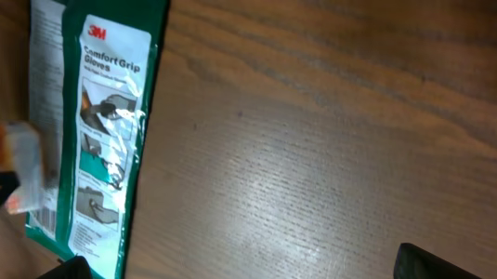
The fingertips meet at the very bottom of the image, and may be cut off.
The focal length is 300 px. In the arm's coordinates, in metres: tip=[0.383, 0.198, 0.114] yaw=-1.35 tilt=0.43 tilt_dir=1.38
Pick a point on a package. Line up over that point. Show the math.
Package: at (112, 28)
Spot straight below the gripper: (306, 174)
Offset right in the picture ≈ -0.147 m
Offset up in the picture ≈ 0.099 m
Picture right, in the arm's axes = (cos(yaw), sin(yaw)) = (cos(-1.35), sin(-1.35)) = (0.219, -0.976)
Picture up, in the arm's axes = (-sin(yaw), cos(yaw)) = (0.976, 0.219)
Move = offset right · picture right + offset up · picture up = -0.147 · (0.219, -0.976) + 0.099 · (0.976, 0.219) = (0.064, 0.165) m
Target = tip + move = (0.383, 0.198) + (0.064, 0.165) = (0.447, 0.363) m
Distance to move = √(0.064² + 0.165²) = 0.177 m
Lined up before the move (within 0.02 m)? 0.177 ≥ 0.02, so no
